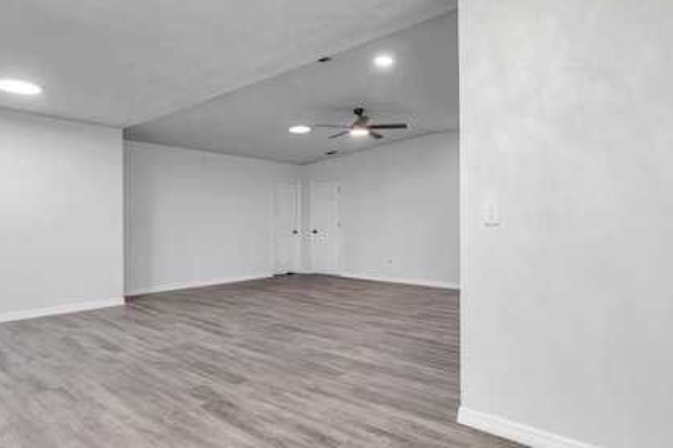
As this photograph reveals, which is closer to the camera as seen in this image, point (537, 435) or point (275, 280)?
point (537, 435)

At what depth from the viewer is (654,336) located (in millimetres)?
1613

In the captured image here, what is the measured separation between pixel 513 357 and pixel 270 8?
249cm

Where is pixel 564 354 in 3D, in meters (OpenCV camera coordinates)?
(1.08, 0.62, 1.82)

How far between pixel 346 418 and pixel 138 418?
1215 millimetres

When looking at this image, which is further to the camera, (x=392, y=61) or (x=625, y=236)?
(x=392, y=61)

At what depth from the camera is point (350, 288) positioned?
7.06 m

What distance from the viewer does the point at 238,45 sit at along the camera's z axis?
3.00 meters

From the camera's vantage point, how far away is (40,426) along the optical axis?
2203 millimetres

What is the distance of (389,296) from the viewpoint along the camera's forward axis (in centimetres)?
622

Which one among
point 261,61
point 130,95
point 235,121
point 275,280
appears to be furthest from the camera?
point 275,280

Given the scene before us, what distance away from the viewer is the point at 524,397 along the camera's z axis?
1.95 metres

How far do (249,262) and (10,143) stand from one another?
4.55 metres

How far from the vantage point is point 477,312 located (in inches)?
82.4

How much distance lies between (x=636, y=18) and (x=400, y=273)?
6262 mm

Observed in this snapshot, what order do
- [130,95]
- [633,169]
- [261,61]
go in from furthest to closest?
[130,95], [261,61], [633,169]

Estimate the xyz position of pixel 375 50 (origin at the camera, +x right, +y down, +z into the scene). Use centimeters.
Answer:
(35, -158, 354)

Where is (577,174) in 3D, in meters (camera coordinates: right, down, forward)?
(1.12, -0.23, 1.79)

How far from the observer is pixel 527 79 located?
1918 mm

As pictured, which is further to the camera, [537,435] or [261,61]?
[261,61]

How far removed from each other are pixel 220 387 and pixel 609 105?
280 centimetres

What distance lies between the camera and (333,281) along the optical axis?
7.84 m

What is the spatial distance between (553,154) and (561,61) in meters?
0.44
